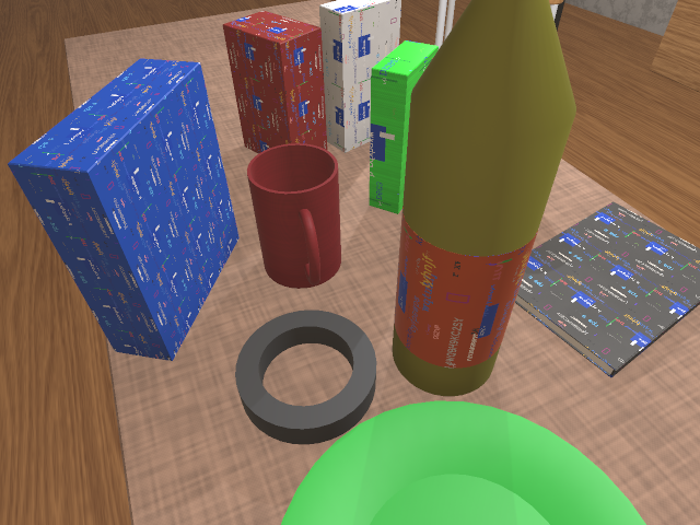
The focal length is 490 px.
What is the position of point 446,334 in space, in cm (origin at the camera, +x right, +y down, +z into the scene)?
(6.8, 5.0, 34.7)

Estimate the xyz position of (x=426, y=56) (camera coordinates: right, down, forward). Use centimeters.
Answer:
(7.5, -20.4, 48.9)

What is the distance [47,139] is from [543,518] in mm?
410

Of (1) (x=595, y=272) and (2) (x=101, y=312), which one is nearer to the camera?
(2) (x=101, y=312)

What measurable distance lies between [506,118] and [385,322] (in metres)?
0.256

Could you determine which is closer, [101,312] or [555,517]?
[555,517]

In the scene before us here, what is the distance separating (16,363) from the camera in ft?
3.860

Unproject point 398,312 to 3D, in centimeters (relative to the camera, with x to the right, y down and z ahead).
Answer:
(3.7, 3.8, 37.9)

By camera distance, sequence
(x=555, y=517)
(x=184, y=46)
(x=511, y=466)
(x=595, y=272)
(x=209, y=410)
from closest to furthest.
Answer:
(x=555, y=517), (x=511, y=466), (x=209, y=410), (x=595, y=272), (x=184, y=46)

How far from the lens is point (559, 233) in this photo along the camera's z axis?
0.543 meters

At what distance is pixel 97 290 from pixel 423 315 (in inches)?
9.67

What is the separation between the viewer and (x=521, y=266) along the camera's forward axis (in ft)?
1.032

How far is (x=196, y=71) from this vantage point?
0.407 m

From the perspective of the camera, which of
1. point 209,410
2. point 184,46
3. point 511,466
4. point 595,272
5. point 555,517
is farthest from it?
point 184,46

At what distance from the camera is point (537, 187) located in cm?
26.7

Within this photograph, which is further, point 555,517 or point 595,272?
point 595,272

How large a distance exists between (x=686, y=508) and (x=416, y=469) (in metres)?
0.183

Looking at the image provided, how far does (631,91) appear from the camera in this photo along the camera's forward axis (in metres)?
2.171

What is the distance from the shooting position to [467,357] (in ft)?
1.192

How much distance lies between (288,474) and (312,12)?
1020mm

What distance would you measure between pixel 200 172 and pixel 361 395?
0.236m

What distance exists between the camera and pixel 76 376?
1.148 meters

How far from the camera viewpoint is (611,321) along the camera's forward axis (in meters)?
0.439
